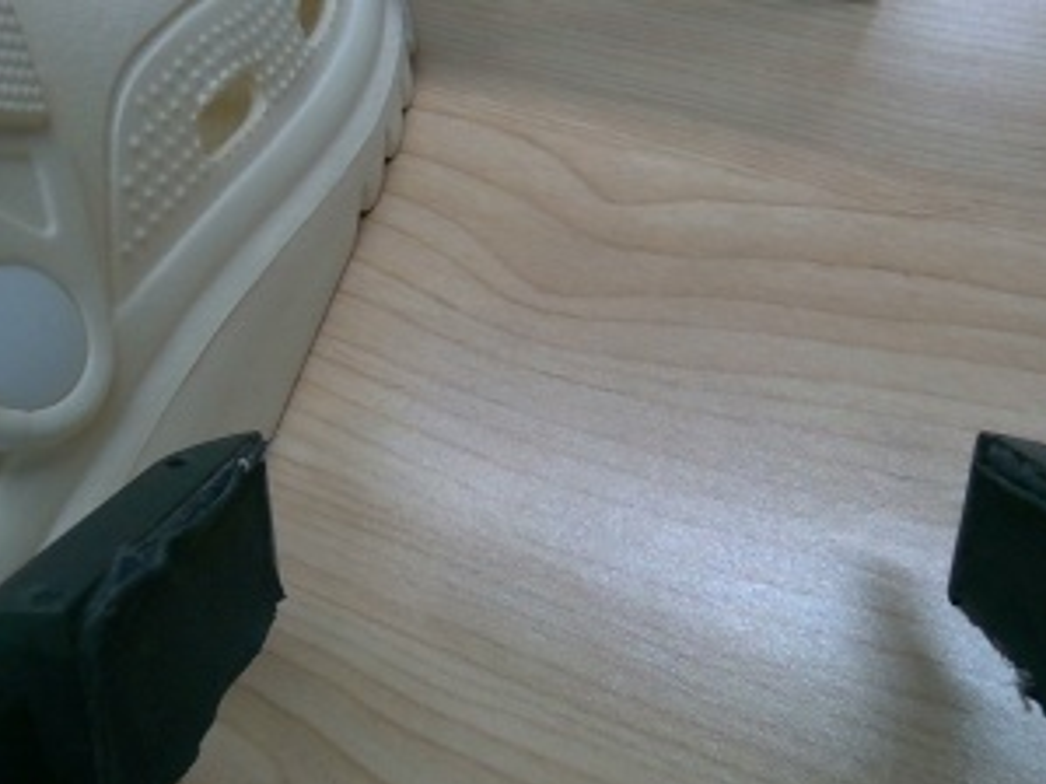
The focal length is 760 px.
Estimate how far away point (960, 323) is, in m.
0.138
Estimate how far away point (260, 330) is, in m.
0.137
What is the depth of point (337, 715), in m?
0.123
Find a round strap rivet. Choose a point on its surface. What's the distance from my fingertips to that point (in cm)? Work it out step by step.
Where the fingertips would meet: pixel (604, 463), depth ~ 11.2 cm
Round strap rivet: pixel (15, 337), depth ~ 9.4 cm
Ahead = object depth - fingertip depth = 9.4 - 11.2 = -1.8 cm
Right of the fingertips ~ -7.5 cm
Down from the fingertips ~ -1.7 cm
Straight-line distance = sqrt(ahead**2 + right**2 + down**2) = sqrt((-1.8)**2 + (-7.5)**2 + (-1.7)**2) = 7.9 cm
